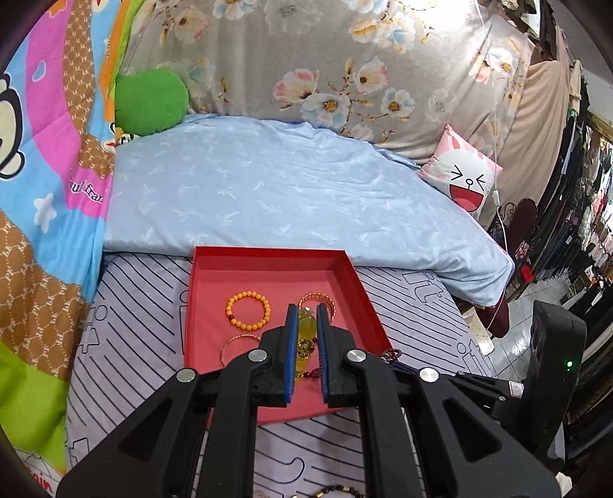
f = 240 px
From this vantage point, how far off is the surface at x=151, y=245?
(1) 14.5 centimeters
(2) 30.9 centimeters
2
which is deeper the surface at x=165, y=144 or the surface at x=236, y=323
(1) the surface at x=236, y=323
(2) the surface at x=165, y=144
2
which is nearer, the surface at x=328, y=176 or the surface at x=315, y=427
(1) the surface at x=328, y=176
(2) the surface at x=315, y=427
2
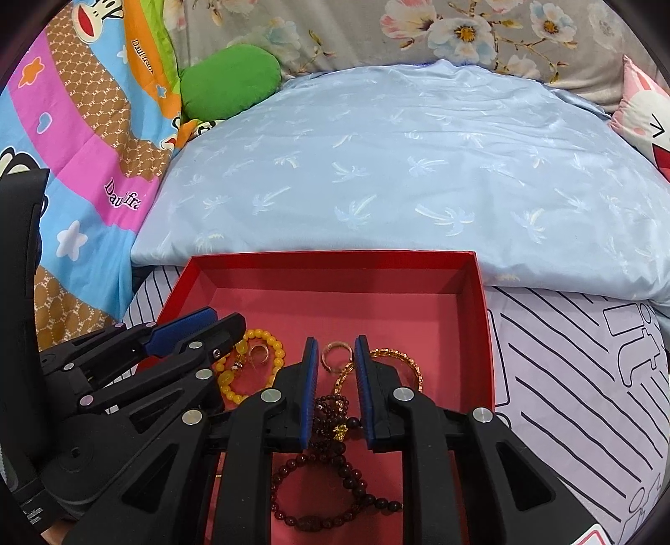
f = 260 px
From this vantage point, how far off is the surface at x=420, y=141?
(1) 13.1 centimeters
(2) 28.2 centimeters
2
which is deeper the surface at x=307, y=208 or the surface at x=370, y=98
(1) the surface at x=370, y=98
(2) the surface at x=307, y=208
1
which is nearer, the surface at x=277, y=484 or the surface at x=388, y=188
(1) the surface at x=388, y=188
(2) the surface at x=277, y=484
2
